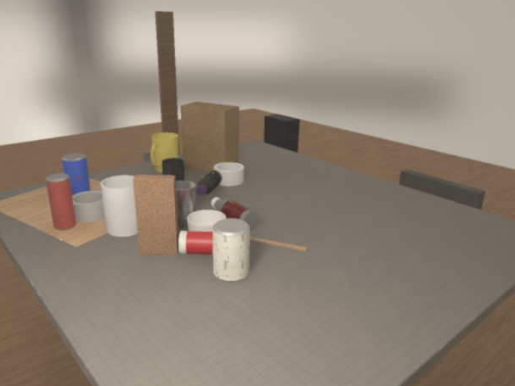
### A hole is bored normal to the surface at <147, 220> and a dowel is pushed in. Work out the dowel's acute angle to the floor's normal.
90°

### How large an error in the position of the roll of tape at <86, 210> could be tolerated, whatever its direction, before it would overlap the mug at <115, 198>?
0.044 meters

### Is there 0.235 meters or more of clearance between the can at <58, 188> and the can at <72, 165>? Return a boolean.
false

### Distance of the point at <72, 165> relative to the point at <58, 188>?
0.201 meters

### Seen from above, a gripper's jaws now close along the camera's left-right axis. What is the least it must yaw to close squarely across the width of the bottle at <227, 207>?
42°

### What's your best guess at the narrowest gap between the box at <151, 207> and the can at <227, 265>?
0.105 meters

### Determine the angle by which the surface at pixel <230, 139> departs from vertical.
0°

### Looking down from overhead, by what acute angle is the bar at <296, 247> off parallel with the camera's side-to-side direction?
19°

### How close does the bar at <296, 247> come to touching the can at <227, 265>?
0.112 meters

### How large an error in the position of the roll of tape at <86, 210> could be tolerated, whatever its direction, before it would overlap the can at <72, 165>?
0.069 meters

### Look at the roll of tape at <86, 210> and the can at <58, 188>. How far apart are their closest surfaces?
0.008 meters

